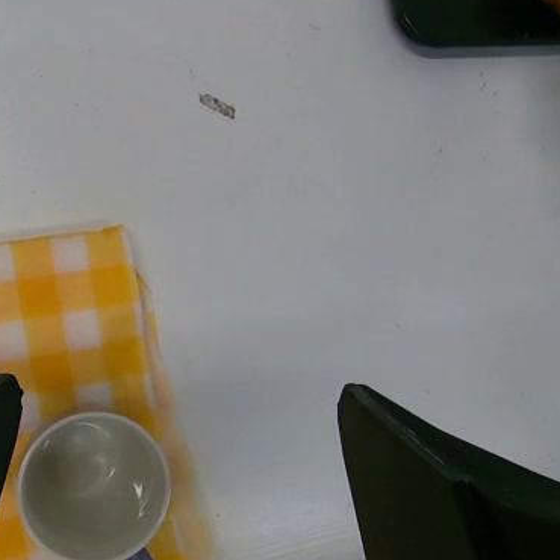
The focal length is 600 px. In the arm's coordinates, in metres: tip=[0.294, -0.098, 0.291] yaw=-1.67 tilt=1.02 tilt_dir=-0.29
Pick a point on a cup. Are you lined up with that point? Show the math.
Cup: at (94, 477)
Where the gripper would land if lowered vertically: (75, 389)
Error right in the image ≈ 0.011 m
Error up in the image ≈ -0.055 m
Image right, in the arm's axes = (cos(yaw), sin(yaw)) = (cos(-1.67), sin(-1.67)) = (-0.099, -0.995)
Image up, in the arm's axes = (-sin(yaw), cos(yaw)) = (0.995, -0.099)
Move = error right · image right + error up · image up = 0.011 · (-0.099, -0.995) + (-0.055) · (0.995, -0.099) = (-0.056, -0.005) m
Goal = tip + move = (0.294, -0.098) + (-0.056, -0.005) = (0.238, -0.103) m
Length of the move = √((-0.056)² + (-0.005)²) = 0.056 m
Lined up (within 0.02 m)? 0.056 ≥ 0.02, so no
